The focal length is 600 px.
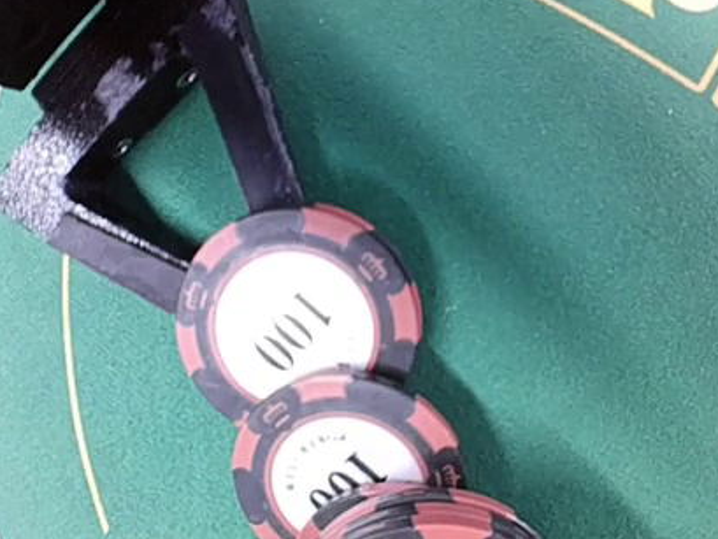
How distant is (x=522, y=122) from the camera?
0.106 meters

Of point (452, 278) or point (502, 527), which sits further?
point (452, 278)

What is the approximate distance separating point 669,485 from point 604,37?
85 millimetres

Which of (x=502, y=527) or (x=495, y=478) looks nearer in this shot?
(x=502, y=527)

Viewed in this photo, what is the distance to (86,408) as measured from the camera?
0.116m

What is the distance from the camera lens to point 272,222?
0.308ft

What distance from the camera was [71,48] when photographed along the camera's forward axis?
10.4cm

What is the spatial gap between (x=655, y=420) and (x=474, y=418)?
0.032 metres

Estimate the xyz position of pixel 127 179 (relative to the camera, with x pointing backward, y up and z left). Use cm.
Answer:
(-12.3, 1.9, 5.1)

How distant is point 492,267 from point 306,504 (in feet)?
0.170

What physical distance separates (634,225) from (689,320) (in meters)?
0.020

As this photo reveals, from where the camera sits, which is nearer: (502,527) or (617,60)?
(502,527)

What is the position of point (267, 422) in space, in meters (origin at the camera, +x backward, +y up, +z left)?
(-0.094, -0.025, 0.015)

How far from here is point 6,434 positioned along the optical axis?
0.121 meters

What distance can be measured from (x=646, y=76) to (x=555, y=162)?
0.087 ft

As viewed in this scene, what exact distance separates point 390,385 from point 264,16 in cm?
8.3

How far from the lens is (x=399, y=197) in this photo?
0.109 metres

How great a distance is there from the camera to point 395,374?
3.75 inches

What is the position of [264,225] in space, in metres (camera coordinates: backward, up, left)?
(-0.094, 0.007, 0.015)

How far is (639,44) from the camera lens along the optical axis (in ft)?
0.339

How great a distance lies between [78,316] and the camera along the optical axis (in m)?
0.120
